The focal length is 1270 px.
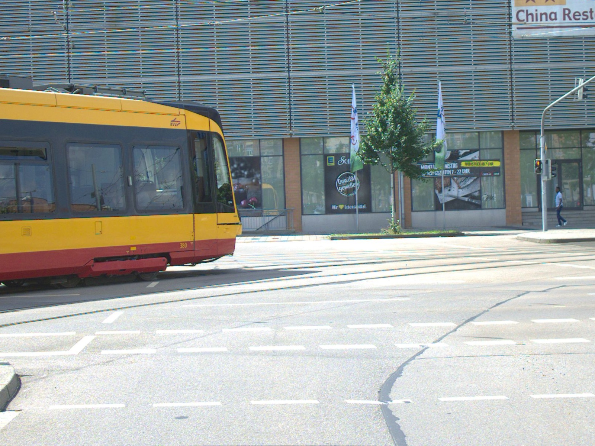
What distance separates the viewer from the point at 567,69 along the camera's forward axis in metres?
61.4

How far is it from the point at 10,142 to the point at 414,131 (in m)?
34.6

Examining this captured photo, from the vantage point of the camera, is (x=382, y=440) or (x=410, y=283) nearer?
(x=382, y=440)

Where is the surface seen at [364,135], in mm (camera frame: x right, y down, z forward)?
(3124, -4057, 59834)

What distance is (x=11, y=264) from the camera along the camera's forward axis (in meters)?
19.8

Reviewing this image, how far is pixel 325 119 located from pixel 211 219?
125 feet

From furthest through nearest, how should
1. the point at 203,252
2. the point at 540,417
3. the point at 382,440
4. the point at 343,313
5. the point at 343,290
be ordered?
the point at 203,252, the point at 343,290, the point at 343,313, the point at 540,417, the point at 382,440

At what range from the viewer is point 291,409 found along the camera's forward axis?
9.09 metres

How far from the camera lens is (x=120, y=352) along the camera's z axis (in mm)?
12176

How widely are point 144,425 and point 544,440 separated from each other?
258cm

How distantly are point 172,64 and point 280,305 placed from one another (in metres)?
46.1

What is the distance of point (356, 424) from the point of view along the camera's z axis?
844cm

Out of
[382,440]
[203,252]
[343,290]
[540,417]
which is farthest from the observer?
[203,252]

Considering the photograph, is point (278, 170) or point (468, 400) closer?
point (468, 400)

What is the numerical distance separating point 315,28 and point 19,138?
141ft

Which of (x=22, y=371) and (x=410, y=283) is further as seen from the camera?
(x=410, y=283)

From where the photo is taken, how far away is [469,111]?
61.6 m

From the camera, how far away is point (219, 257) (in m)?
24.4

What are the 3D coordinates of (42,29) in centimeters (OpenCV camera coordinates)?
(-1245, -937, 6204)

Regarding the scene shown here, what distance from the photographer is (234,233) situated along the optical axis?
2497cm

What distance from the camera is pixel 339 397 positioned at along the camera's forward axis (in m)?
9.47

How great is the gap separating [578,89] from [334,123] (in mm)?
11917

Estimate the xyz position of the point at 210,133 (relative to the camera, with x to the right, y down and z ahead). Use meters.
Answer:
(-1.67, -1.71, 24.33)
